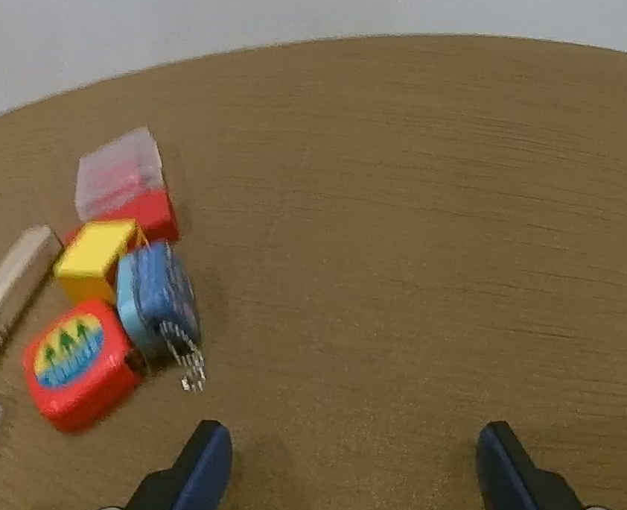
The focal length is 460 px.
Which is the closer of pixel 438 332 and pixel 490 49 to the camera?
pixel 438 332

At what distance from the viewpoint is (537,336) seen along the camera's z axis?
0.132 metres

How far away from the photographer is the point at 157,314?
142mm

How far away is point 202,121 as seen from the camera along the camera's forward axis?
0.277 metres

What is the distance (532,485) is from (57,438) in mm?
153

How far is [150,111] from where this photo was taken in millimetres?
310

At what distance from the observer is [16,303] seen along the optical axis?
0.607ft

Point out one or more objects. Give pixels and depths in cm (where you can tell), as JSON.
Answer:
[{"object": "blue tin", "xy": [156, 295], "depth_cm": 14.2}, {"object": "yellow block", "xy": [97, 250], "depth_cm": 16.6}, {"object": "red tape measure", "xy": [78, 362], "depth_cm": 14.0}, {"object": "clear box", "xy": [119, 172]}, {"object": "gold tube", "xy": [4, 295], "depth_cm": 17.8}]

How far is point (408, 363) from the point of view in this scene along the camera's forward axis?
5.31 inches

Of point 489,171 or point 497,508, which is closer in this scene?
point 497,508

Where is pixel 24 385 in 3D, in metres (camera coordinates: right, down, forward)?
(-0.122, 0.050, 0.156)

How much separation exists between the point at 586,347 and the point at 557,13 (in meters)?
0.384

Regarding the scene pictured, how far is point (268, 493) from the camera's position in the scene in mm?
114

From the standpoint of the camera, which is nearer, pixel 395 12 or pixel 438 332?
pixel 438 332

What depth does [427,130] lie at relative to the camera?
0.225 metres

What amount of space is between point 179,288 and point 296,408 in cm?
6.0

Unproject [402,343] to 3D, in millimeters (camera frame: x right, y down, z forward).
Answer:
(28, 28, 140)
